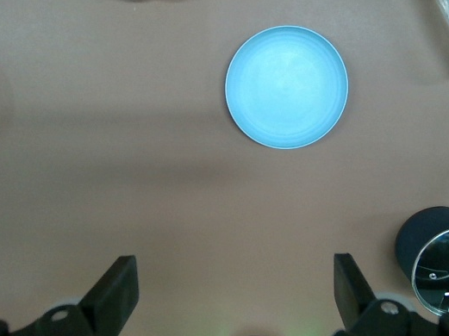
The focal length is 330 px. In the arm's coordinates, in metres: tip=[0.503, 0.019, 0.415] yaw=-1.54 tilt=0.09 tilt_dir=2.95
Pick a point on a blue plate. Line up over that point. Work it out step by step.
Blue plate: at (286, 87)
Going straight down, the gripper lands at: (254, 123)
Error right in the image ≈ 0.054 m
Error up in the image ≈ 0.059 m
Image right, in the arm's axes = (cos(yaw), sin(yaw)) = (cos(-1.54), sin(-1.54)) = (0.031, -1.000)
Image up, in the arm's axes = (-sin(yaw), cos(yaw)) = (1.000, 0.031)
Move = error right × image right + error up × image up = 0.054 × (0.031, -1.000) + 0.059 × (1.000, 0.031) = (0.061, -0.052) m
Goal = tip + move = (0.503, 0.019) + (0.061, -0.052) = (0.564, -0.033) m
Length of the move = √(0.061² + (-0.052)²) = 0.080 m
Lined up already (within 0.02 m)? 0.080 ≥ 0.02, so no
